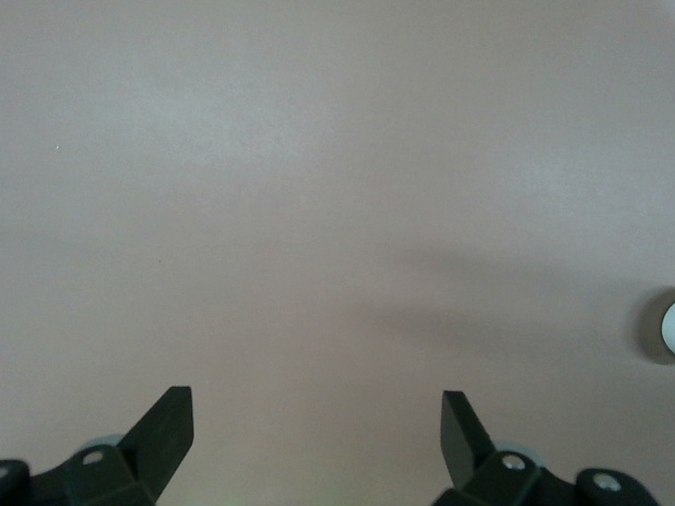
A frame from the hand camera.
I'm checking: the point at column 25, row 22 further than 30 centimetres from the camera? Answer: Yes.
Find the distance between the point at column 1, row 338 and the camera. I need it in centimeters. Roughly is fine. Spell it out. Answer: Sixty-three centimetres.
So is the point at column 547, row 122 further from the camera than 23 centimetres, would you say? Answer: Yes.
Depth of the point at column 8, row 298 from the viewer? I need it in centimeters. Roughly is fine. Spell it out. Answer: Sixty-two centimetres.
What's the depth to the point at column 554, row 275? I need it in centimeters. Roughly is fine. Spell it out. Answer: Sixty centimetres.
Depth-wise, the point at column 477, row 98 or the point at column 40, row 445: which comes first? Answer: The point at column 477, row 98.
